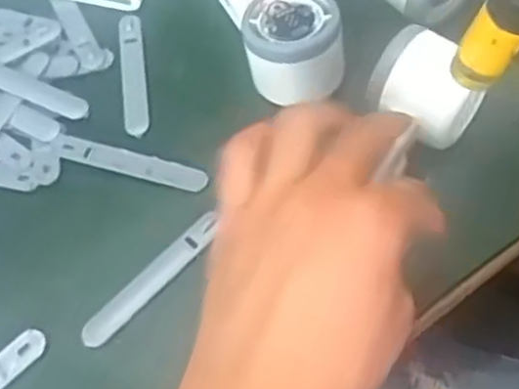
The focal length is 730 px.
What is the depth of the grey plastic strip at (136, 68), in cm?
47.3
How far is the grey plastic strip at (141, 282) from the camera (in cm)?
39.9
